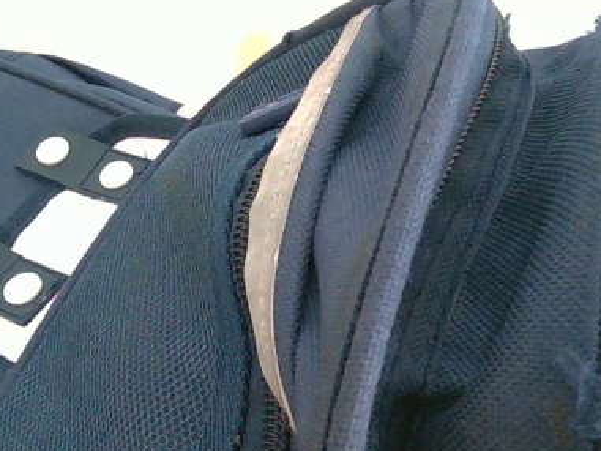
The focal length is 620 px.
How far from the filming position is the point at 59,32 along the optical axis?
474 mm

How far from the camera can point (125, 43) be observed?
502 millimetres

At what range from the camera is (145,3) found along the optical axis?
541 millimetres

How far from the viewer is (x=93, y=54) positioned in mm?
480

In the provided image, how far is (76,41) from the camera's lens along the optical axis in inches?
18.82

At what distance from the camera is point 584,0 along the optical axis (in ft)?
2.154

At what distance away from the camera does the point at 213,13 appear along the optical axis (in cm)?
57.8
